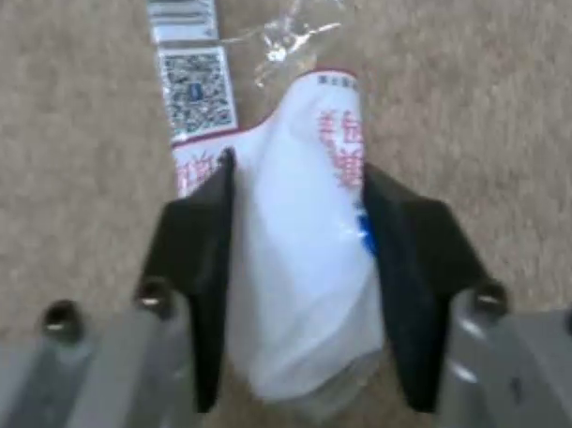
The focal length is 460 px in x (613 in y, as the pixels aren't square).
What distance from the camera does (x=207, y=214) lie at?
4.09 inches

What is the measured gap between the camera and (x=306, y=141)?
12.3 cm

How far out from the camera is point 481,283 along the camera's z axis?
0.087 meters

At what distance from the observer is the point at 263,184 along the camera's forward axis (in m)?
0.123

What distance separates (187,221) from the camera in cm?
10.1
